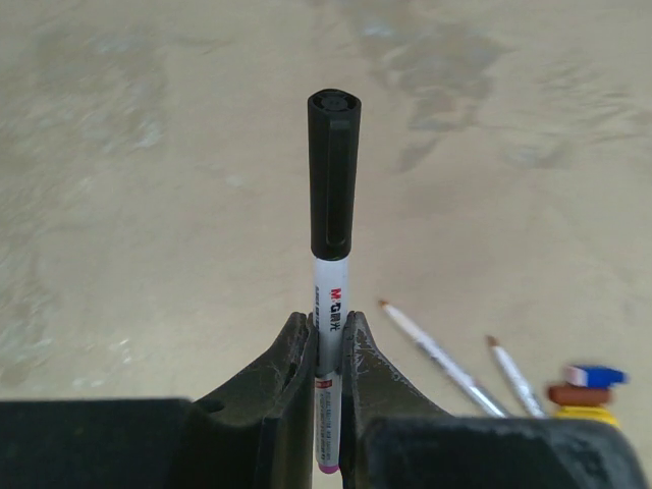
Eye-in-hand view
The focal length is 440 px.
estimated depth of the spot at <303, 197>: 0.279 m.
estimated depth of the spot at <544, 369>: 0.285 m.
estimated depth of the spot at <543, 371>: 0.285 m.
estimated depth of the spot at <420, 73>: 0.292 m.
